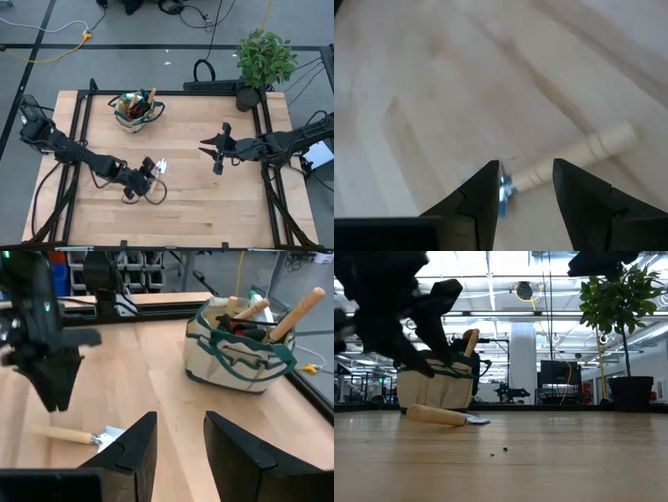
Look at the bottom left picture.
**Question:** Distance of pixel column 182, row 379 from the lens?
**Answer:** 0.499m

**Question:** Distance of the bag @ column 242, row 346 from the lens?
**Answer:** 0.393m

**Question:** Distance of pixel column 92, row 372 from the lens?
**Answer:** 0.488m

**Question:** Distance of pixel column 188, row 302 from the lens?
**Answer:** 0.742m

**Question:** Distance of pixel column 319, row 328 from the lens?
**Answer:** 2.620m

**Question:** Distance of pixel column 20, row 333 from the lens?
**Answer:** 0.282m

